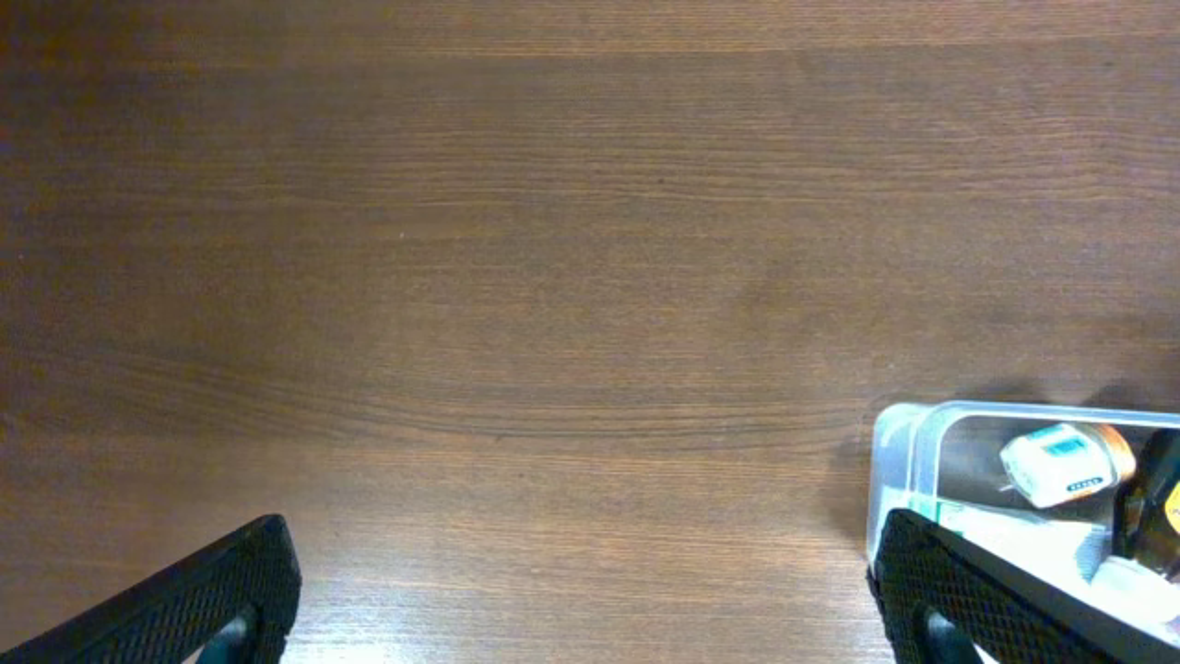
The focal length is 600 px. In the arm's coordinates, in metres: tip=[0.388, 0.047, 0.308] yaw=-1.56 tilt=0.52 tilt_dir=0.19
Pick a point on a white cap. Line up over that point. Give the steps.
White cap: at (1136, 596)
Spot straight below the gripper: (638, 407)
Error right in the image ≈ 0.291 m
Error up in the image ≈ -0.102 m
Image right, in the arm's axes = (cos(yaw), sin(yaw)) = (cos(-1.56), sin(-1.56)) = (0.011, -1.000)
Image up, in the arm's axes = (-sin(yaw), cos(yaw)) = (1.000, 0.011)
Move = error right * image right + error up * image up = 0.291 * (0.011, -1.000) + (-0.102) * (1.000, 0.011) = (-0.099, -0.292) m
Goal = tip + move = (0.388, 0.047) + (-0.099, -0.292) = (0.289, -0.245) m
Distance to move = sqrt((-0.099)^2 + (-0.292)^2) = 0.308 m
Lined up before the move (within 0.02 m)? 0.308 >= 0.02, so no
